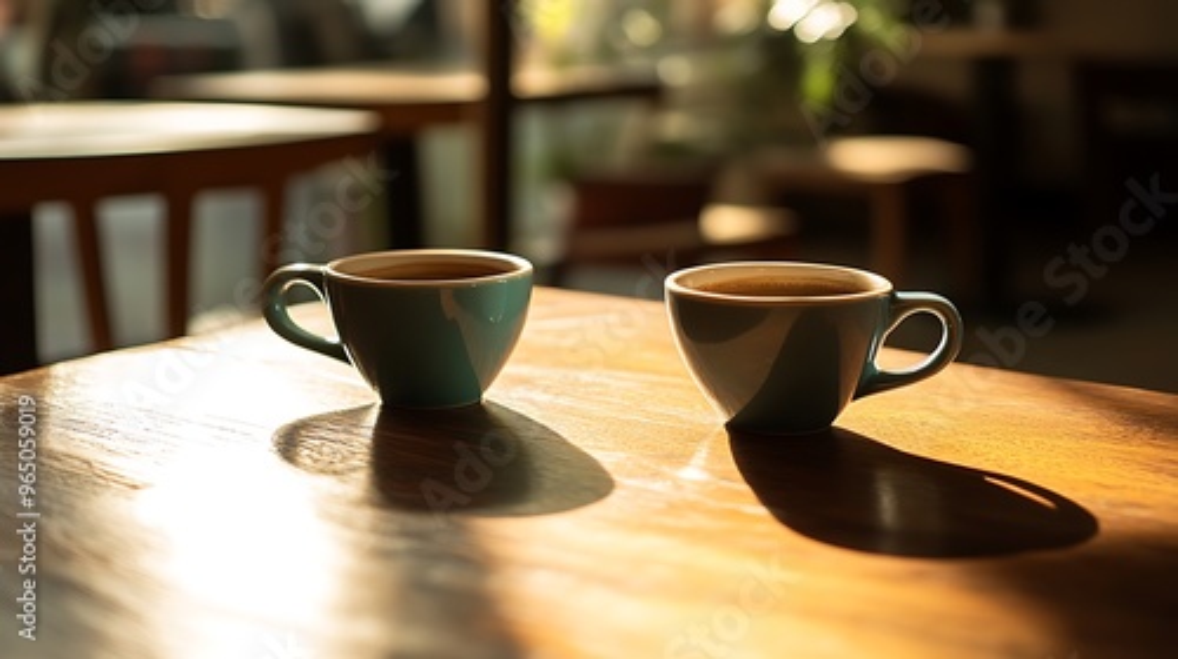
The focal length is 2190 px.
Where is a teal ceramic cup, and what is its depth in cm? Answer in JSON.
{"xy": [795, 340], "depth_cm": 96.0}
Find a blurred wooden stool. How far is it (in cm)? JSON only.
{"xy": [884, 191], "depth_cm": 316.5}
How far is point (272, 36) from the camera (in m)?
4.070
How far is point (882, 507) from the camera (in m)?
0.889
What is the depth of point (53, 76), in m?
3.591
